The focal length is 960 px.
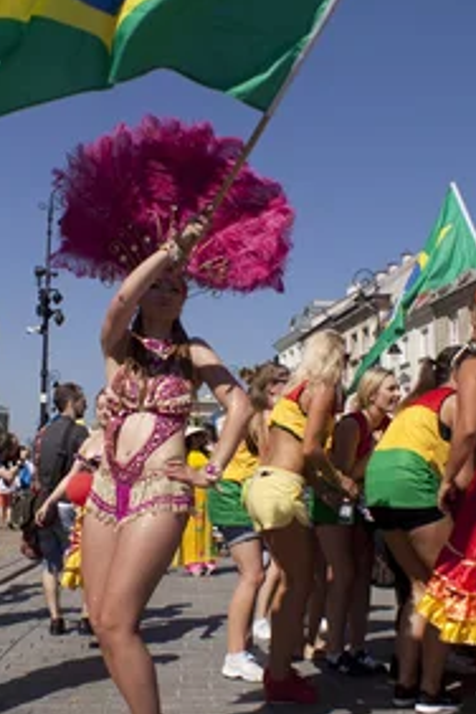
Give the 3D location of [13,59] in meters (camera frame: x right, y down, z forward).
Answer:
(-1.03, -1.36, 4.27)

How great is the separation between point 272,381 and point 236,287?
7.02 feet

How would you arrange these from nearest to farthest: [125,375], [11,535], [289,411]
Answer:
[125,375], [289,411], [11,535]

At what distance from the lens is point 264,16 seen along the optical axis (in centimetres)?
432

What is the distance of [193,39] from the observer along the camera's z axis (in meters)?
4.31

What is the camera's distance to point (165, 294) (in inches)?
151

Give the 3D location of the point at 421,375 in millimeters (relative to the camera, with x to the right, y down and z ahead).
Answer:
(1105, 111, 5943)

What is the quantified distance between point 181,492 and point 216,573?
11.3 m

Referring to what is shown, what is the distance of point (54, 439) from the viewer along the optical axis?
8.08 m

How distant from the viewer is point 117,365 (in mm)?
3828

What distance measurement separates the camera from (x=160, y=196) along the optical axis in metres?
4.85

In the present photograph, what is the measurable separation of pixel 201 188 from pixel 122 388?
152 centimetres

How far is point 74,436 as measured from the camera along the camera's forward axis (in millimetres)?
8156

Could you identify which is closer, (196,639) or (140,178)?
(140,178)

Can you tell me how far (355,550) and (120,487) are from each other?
3057mm

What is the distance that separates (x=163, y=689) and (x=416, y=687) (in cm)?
138

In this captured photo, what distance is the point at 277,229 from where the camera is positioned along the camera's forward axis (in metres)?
5.30

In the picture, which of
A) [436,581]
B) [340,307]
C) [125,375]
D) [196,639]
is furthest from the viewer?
[340,307]

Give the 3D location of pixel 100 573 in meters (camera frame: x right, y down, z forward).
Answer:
(-0.53, 0.82, 3.61)

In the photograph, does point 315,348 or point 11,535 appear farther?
point 11,535

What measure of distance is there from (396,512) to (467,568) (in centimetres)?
78

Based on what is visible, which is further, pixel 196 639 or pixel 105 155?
pixel 196 639

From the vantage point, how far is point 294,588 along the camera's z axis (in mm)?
4839
